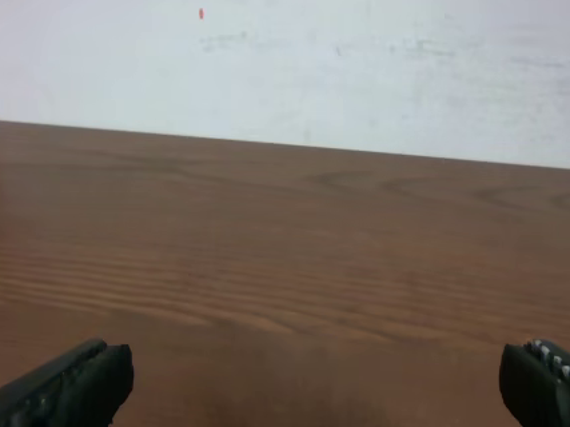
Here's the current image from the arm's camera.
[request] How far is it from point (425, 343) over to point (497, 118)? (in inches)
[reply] 15.2 in
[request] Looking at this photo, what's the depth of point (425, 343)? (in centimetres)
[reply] 31.6 cm
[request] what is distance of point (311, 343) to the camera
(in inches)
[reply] 12.4 in
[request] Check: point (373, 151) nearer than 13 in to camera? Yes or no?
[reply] no
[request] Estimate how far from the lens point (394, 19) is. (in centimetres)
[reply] 52.7 cm
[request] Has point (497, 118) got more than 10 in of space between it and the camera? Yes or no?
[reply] yes
